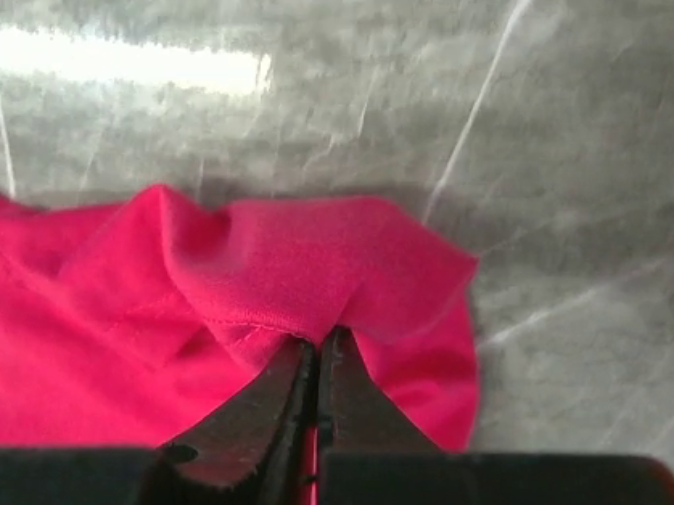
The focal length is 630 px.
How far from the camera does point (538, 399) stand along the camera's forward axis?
21.9cm

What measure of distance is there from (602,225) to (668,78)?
0.05m

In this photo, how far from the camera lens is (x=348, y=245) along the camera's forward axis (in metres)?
0.18

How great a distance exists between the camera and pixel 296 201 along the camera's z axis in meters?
0.20

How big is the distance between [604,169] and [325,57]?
94mm

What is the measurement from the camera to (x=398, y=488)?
32 mm

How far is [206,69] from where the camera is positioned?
0.20 metres

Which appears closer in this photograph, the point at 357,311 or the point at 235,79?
the point at 357,311

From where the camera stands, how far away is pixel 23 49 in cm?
20.0

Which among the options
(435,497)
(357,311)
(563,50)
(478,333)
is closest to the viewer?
(435,497)

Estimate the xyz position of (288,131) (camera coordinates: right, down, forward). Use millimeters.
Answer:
(-15, -38, 201)

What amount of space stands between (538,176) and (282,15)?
9.4cm

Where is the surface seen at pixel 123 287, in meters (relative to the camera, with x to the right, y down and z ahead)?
(-0.070, 0.011, 0.206)

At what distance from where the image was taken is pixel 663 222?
7.90 inches

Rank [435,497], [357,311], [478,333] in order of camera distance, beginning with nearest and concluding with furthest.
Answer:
[435,497] < [357,311] < [478,333]

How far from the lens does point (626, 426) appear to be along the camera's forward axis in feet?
0.72

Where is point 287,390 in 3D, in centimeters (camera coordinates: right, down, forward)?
(-0.8, 2.2, 10.0)

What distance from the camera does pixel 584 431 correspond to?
0.22 metres

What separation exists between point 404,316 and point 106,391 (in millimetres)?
112

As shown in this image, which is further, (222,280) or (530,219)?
(530,219)

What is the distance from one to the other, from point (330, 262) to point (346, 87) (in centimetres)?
5.9

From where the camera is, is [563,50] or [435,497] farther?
[563,50]

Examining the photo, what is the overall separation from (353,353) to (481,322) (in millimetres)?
105
